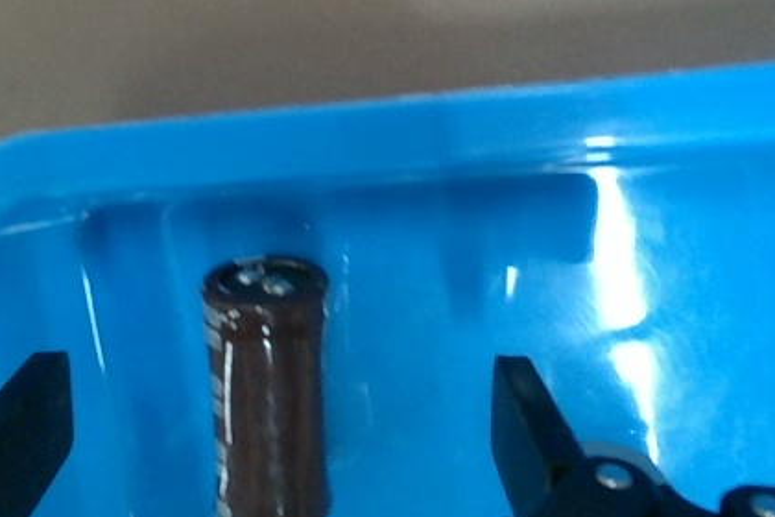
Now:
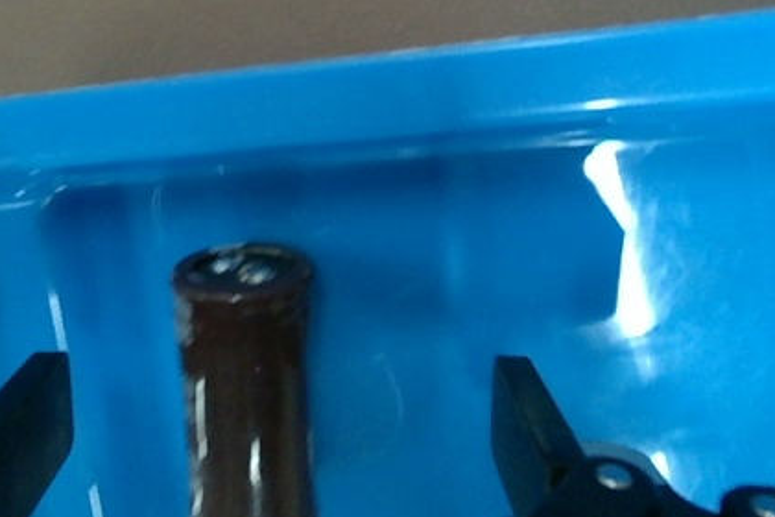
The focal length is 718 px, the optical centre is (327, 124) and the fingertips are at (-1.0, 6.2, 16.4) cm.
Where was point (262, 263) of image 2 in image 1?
[281, 275]
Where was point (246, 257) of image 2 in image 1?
[266, 269]
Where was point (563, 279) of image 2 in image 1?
[561, 289]
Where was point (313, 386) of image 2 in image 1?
[327, 385]
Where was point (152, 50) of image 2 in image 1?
[182, 86]
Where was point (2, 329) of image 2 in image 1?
[48, 332]
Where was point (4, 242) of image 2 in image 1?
[50, 254]
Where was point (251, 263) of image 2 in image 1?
[271, 275]
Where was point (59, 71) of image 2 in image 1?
[95, 99]
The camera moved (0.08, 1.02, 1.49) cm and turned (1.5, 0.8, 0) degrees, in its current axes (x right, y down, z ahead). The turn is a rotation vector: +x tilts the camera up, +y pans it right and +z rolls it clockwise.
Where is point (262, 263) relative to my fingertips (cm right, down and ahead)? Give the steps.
In image 1: (281, 275)
Lens distortion: small
Corrected for the turn = (281, 275) rotated by (-1.5, -0.8, 0) degrees = (271, 295)
Disparity in y = 295 - 263 = 32 px
Pixels from centre = 295 - 124 = 171 px
Depth = (focal length × move down - pixels from centre × move ahead) / disparity = (718 × 1.02 - 171 × 1.49) / 32 = (732.36 - 254.79) / 32 = 477.57 / 32 = 14.9 cm
Right of the camera = (x - centre x) × depth / focal length = (262 - 327) × 14.9 / 718 = -1.3 cm
Down from the camera = (y - centre y) × depth / focal length = (263 - 124) × 14.9 / 718 = 2.9 cm
From the fingertips = (right, down, depth) - fingertips = (-1.3, 2.9, 14.9) - (-1.0, 6.2, 16.4) = (-0.3, -3.3, -1.5) cm
Would closing now pinch that exact spot? no
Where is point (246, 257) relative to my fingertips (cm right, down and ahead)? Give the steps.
In image 1: (266, 269)
Lens distortion: small
Corrected for the turn = (266, 269) rotated by (-1.5, -0.8, 0) degrees = (256, 289)
Disparity in y = 289 - 257 = 32 px
Pixels from centre = 289 - 124 = 165 px
Depth = (focal length × move down - pixels from centre × move ahead) / disparity = (718 × 1.02 - 165 × 1.49) / 32 = (732.36 - 245.85) / 32 = 486.51 / 32 = 15.2 cm
Right of the camera = (x - centre x) × depth / focal length = (246 - 327) × 15.2 / 718 = -1.7 cm
Down from the camera = (y - centre y) × depth / focal length = (257 - 124) × 15.2 / 718 = 2.8 cm
From the fingertips = (right, down, depth) - fingertips = (-1.7, 2.8, 15.2) - (-1.0, 6.2, 16.4) = (-0.7, -3.4, -1.2) cm
Would closing now pinch that exact spot? no
